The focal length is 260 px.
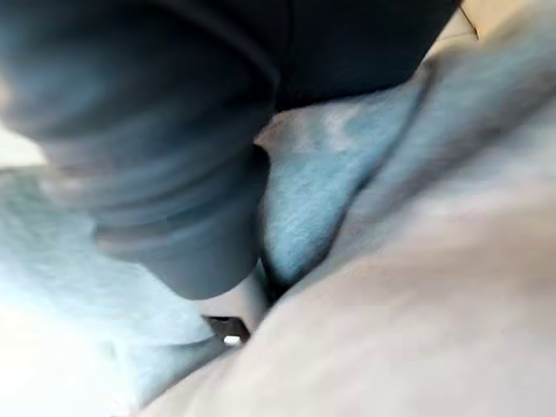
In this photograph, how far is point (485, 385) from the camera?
7.8cm

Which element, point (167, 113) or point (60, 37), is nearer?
point (60, 37)

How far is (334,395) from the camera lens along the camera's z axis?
104 mm

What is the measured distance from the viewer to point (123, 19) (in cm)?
8.9

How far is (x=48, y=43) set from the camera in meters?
0.069

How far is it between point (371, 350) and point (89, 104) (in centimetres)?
14.5

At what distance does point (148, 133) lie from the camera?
0.104m

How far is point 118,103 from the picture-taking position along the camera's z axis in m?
0.100

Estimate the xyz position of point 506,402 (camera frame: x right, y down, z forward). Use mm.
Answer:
(68, 53, 74)

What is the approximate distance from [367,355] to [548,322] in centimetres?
5.7

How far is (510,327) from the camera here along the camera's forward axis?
82 millimetres

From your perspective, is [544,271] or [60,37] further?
[544,271]

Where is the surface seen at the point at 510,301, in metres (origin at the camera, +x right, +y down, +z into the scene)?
(0.081, 0.028, 0.088)

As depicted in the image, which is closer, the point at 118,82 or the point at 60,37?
the point at 60,37

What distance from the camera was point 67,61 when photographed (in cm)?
7.6

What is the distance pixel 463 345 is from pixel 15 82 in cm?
18.1

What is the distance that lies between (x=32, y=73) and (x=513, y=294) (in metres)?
0.184

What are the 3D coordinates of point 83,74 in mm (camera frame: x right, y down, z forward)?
(-66, -51, 92)

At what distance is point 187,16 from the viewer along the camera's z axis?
0.322 ft

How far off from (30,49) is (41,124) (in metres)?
0.040

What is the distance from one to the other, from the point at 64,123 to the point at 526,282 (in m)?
0.181
